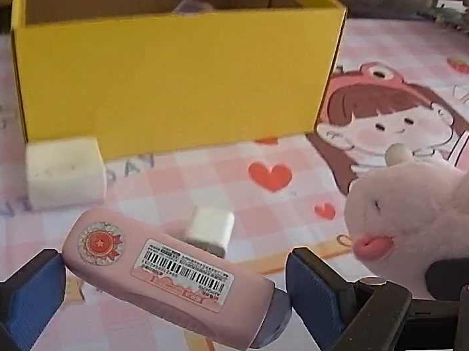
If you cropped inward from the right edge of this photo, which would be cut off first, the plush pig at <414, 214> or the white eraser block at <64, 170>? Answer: the plush pig
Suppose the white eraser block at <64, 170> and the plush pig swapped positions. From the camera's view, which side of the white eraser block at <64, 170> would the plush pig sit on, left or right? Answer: left
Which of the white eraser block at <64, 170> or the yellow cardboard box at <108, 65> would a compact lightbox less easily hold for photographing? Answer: the yellow cardboard box
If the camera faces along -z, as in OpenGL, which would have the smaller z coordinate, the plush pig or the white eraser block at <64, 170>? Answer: the white eraser block
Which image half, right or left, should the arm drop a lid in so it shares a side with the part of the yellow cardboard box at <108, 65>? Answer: left
